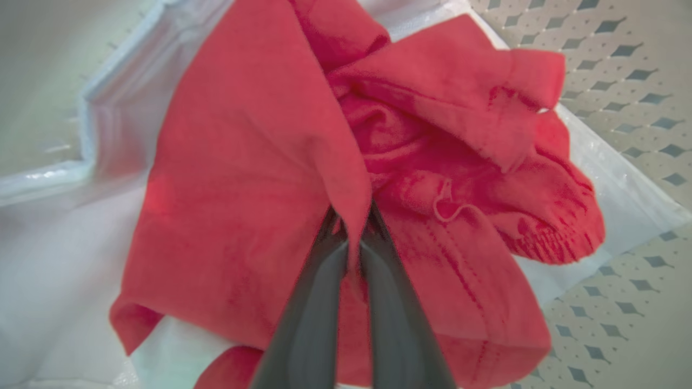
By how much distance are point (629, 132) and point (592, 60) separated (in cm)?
4.4

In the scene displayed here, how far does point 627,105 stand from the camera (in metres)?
0.126

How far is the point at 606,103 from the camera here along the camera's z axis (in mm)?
133

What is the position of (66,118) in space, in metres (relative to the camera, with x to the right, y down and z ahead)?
(-0.175, -0.044, 0.155)

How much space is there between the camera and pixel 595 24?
0.113m

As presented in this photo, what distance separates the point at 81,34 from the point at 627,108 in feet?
1.026

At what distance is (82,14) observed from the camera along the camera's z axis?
0.153m

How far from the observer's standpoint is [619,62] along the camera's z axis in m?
0.116

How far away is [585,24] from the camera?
0.382 ft

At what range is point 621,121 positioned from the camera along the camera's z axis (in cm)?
13.3

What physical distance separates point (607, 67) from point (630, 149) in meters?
0.049

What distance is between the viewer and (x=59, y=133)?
6.00 inches

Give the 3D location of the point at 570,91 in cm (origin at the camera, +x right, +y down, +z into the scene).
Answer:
(12.4, -5.5, 14.5)
